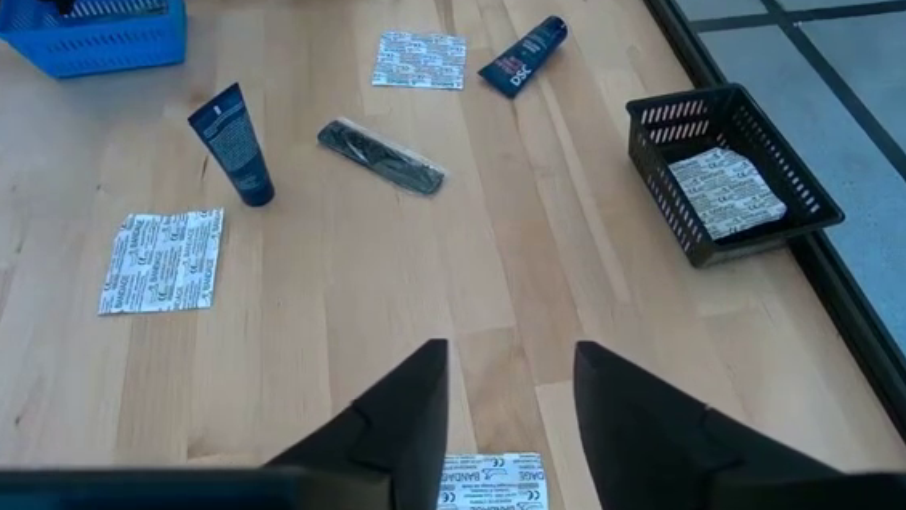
Work out which of the black basket and the dark blue tube at column 222, row 124 is closer to the camera. Use a full sentence.
=> Between the black basket and the dark blue tube at column 222, row 124, the lens is nearest to the dark blue tube.
Please estimate how far the black basket at column 691, row 122 lies from the dark blue tube at column 222, row 124. No need to be exact. Use a full sentence.
=> The estimated distance from the dark blue tube at column 222, row 124 to the black basket at column 691, row 122 is 392 mm.
Test: the black basket width greater than 200 mm? Answer yes or no.
=> no
